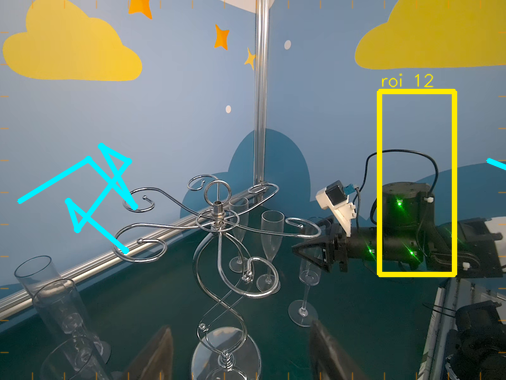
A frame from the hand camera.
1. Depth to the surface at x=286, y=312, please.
51 cm
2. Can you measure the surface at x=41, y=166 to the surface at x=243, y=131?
64 cm
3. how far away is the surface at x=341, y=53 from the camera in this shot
70 cm
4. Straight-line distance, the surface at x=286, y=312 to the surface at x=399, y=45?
69 cm
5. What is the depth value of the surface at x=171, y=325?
46 cm
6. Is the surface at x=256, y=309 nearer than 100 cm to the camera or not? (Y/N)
Y
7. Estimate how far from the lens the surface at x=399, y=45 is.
61 cm
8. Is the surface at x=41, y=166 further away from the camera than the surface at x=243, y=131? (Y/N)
N
